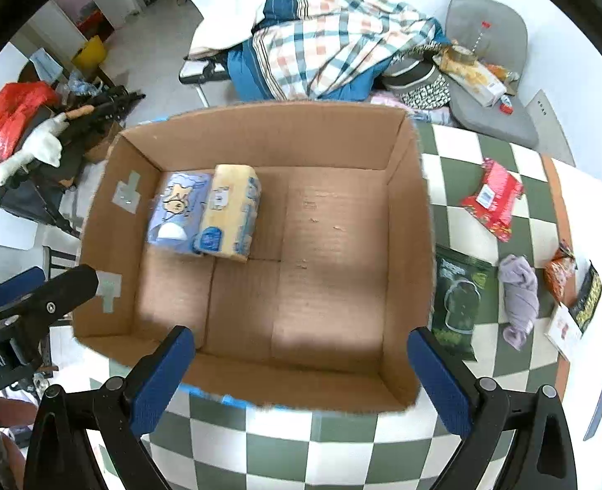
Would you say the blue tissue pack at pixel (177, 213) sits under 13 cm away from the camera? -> nope
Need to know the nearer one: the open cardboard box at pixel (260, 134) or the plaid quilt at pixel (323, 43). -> The open cardboard box sits closer.
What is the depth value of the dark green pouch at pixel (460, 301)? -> I'd say 22.0 cm.
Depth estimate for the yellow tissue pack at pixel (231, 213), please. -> 23.7 cm, roughly.
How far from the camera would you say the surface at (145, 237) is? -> About 30.4 cm from the camera.
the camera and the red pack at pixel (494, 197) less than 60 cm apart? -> yep
